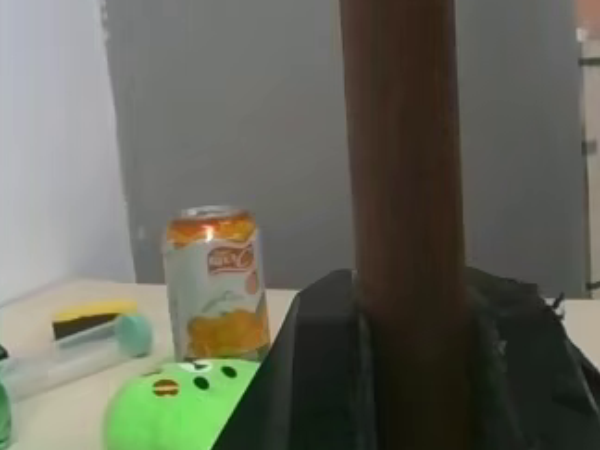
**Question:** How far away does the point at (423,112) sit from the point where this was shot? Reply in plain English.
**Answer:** Estimated at 2.8 inches.

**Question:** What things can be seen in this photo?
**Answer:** A can, a green spotted object, a clear tube with a teal end, a yellow and black item, a brown rod and a dark gripper are in view on or above a pale table.

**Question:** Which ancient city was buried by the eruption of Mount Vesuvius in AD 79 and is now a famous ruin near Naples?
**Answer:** The city was Pompeii.

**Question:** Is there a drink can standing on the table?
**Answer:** Yes, there is.

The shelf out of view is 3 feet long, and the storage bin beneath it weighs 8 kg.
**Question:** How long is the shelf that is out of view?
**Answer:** The shelf is 3 feet long.

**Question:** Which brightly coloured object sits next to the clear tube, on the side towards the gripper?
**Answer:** The green rounded object with spots

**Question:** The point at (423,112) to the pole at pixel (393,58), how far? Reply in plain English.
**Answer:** Somewhere around 0.2 inches.

